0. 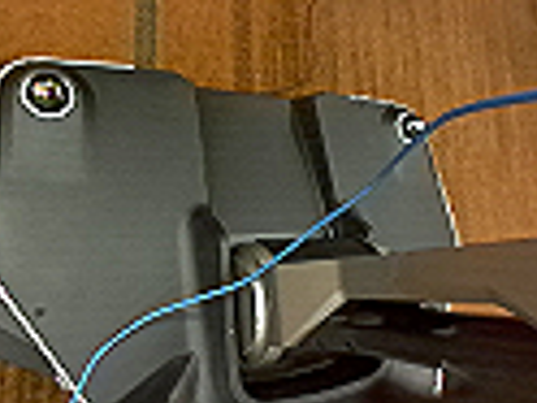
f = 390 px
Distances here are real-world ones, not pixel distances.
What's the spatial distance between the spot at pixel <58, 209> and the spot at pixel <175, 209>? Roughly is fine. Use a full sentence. The direct distance between the spot at pixel <58, 209> and the spot at pixel <175, 209> works out to 12 centimeters.
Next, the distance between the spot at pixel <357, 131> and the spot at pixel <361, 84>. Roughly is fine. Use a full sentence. In the real scene, the spot at pixel <357, 131> and the spot at pixel <361, 84> are separated by 47 centimeters, point to point.
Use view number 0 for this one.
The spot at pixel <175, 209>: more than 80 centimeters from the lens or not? no
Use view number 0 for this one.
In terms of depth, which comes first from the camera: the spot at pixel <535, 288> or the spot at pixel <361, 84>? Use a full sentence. Checking the spot at pixel <535, 288> against the spot at pixel <361, 84>, the one with less depth is the spot at pixel <535, 288>.
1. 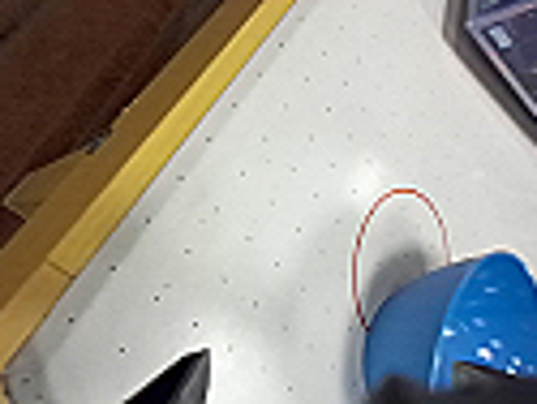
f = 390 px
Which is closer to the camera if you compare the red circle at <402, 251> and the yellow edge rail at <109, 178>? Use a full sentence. Looking at the red circle at <402, 251> and the yellow edge rail at <109, 178>, what sits nearer the lens is the yellow edge rail.
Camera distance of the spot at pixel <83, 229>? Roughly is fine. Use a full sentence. Along the camera's viewing axis, the spot at pixel <83, 229> is 14 centimeters out.
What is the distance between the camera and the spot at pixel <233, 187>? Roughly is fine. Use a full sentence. From the lens, the spot at pixel <233, 187> is about 20 centimeters away.
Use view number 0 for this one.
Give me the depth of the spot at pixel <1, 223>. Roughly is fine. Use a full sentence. The estimated depth of the spot at pixel <1, 223> from the camera is 37 centimeters.
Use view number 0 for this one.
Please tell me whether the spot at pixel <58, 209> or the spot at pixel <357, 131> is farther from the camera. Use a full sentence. Between the spot at pixel <58, 209> and the spot at pixel <357, 131>, the greater distance from the camera belongs to the spot at pixel <357, 131>.
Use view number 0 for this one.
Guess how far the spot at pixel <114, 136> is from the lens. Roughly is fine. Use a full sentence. The spot at pixel <114, 136> appears at a camera distance of 45 centimeters.
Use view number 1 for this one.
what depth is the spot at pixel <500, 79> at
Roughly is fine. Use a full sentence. From where the picture was taken, the spot at pixel <500, 79> is about 40 centimeters away.
